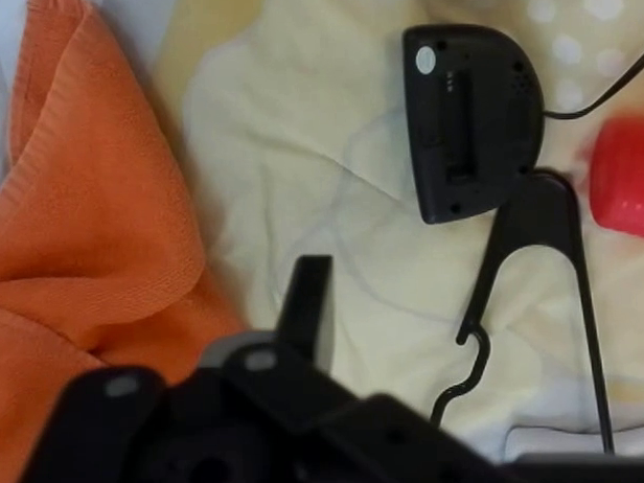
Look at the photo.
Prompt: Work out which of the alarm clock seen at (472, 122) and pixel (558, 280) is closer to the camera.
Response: The alarm clock seen at (472, 122) is closer to the camera.

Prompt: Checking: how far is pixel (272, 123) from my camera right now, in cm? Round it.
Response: 42 centimeters or so.

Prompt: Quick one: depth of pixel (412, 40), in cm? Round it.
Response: The depth is 36 centimeters.

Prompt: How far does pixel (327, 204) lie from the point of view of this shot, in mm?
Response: 436 millimeters.

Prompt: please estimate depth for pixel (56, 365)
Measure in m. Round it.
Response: The depth is 0.43 meters.

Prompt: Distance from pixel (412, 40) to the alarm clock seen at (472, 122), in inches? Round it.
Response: Best guess: 2 inches.

